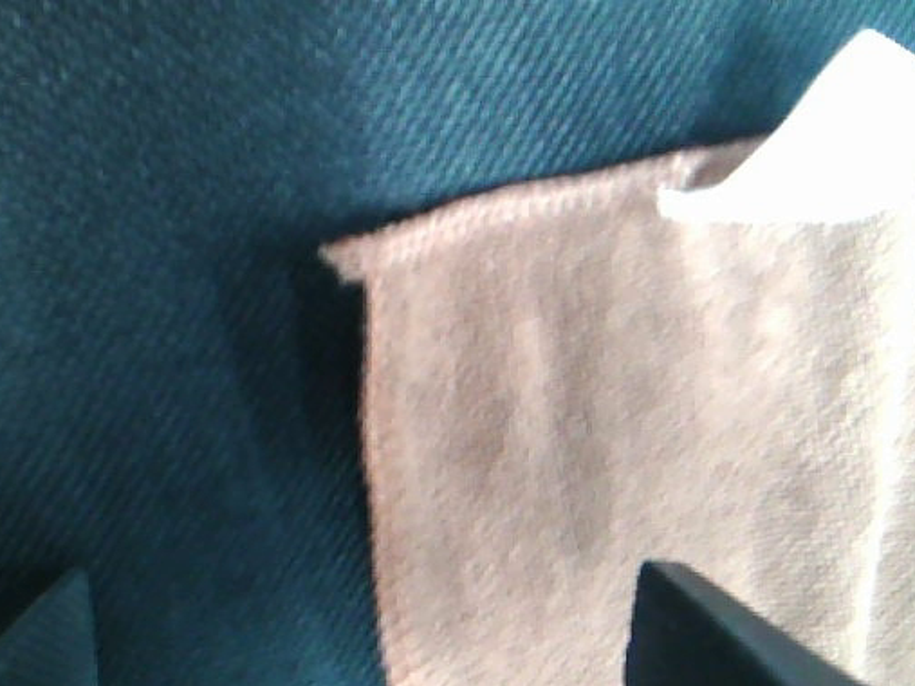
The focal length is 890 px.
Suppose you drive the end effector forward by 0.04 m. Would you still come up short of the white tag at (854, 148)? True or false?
False
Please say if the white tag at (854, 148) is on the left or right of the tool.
Right
